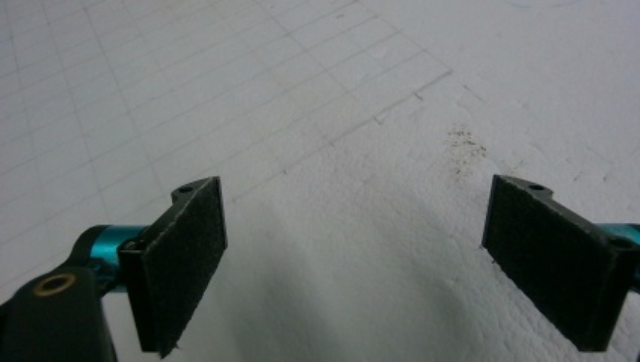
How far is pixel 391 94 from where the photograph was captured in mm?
156

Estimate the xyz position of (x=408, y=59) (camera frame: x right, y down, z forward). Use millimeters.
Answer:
(45, -62, 166)

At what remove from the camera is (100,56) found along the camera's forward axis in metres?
0.194

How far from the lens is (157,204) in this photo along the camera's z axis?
0.448ft

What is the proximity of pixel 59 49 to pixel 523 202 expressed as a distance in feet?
0.848

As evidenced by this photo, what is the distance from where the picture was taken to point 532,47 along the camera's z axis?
0.162m

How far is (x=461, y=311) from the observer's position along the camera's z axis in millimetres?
105

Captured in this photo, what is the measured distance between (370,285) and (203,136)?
0.329 feet

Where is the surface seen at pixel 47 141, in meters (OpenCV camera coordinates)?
(-0.135, -0.020, 0.162)

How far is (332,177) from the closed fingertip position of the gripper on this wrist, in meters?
0.024

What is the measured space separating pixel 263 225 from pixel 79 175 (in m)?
0.093

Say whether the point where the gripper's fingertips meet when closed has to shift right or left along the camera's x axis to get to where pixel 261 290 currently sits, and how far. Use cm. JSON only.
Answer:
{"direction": "left", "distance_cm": 2.9}

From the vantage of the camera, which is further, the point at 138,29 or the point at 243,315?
the point at 138,29

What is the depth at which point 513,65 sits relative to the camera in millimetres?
157

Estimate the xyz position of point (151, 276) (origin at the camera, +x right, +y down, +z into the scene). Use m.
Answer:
(-0.033, 0.019, 0.063)

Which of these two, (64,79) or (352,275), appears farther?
(64,79)

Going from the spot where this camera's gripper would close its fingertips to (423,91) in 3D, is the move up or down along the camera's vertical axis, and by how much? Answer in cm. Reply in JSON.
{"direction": "up", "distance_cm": 4.9}

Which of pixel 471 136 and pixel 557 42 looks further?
pixel 557 42

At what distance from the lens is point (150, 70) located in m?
0.182

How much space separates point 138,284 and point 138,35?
0.631 ft

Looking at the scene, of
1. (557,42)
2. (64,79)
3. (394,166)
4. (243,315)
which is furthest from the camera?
(64,79)

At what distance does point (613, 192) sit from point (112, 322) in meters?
0.183

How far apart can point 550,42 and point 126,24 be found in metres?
0.245

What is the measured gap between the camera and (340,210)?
12.7 cm

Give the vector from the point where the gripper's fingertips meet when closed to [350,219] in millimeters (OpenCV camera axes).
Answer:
(3, 8, 13)

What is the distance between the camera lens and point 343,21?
0.187 m

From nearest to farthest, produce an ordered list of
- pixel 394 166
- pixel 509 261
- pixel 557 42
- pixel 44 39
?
pixel 509 261 < pixel 394 166 < pixel 557 42 < pixel 44 39
